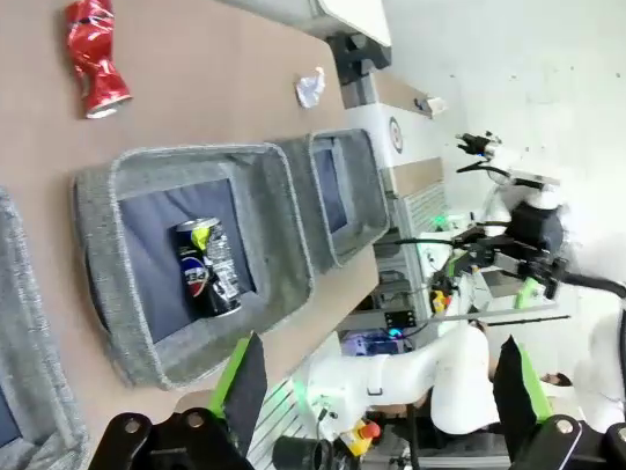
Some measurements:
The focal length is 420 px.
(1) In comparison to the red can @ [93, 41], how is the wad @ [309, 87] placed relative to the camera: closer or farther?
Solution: farther
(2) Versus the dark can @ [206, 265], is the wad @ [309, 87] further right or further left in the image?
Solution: right
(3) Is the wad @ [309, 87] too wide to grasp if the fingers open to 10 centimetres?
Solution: no
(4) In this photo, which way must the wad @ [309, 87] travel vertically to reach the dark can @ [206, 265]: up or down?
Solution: down
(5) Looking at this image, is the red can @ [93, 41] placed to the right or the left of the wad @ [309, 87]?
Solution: left
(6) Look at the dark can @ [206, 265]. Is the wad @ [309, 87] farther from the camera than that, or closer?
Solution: farther
